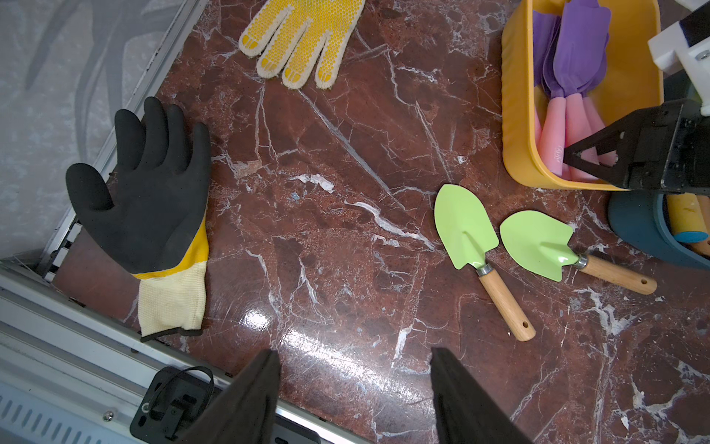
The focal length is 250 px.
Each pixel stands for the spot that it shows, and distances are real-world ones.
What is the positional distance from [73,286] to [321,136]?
12.71 inches

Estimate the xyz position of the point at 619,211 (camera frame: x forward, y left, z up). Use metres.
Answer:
(0.320, -0.343, 0.011)

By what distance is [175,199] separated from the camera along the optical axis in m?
0.264

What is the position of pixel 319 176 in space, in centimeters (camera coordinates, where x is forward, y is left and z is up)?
(30.9, 4.2, 5.1)

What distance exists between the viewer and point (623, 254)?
1.121 ft

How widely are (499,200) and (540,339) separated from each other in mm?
177

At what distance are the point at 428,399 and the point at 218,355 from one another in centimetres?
25.6

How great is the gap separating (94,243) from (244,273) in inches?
6.61

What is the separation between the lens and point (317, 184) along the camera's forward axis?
0.308 m

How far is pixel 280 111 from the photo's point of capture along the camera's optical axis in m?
0.309

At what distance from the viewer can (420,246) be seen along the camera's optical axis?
1.035 feet

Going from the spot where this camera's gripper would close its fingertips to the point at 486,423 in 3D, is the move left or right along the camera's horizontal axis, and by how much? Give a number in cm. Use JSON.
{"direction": "right", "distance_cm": 3.2}

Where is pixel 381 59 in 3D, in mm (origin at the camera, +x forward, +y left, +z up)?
(325, -36, 197)

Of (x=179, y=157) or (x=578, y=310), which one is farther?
(x=578, y=310)

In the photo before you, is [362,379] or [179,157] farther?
[362,379]

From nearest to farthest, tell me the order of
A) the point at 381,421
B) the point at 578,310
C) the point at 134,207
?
the point at 134,207, the point at 381,421, the point at 578,310

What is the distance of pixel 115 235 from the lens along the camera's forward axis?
0.853ft

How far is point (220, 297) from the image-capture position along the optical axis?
0.291 metres

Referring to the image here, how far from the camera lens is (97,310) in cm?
28.0

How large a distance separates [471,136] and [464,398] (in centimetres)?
32.6

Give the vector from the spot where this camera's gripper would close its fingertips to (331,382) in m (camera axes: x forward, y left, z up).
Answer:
(0.201, 0.026, -0.129)

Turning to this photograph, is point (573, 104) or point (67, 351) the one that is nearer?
point (67, 351)

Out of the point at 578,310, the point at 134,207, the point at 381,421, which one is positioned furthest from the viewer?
the point at 578,310

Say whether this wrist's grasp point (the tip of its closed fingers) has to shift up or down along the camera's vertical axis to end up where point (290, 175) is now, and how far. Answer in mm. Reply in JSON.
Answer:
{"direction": "up", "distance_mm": 103}

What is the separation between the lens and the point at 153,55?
343 mm

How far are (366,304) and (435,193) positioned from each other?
0.159m

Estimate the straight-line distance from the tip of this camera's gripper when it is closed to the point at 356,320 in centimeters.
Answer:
21.7
